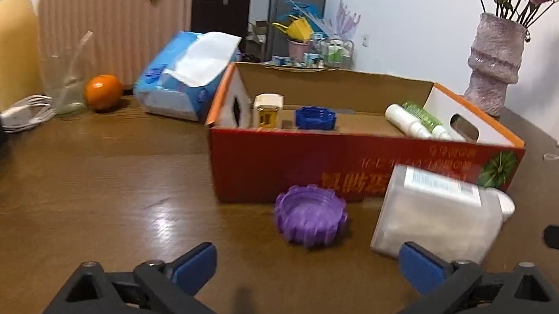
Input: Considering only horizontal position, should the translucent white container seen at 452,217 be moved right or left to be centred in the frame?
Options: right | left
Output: left
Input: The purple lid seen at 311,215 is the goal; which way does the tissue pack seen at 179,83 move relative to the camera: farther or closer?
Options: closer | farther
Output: closer
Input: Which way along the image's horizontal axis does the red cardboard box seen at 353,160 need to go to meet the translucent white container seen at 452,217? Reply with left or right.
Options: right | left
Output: right
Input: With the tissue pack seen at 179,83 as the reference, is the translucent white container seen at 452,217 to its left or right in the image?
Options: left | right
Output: right
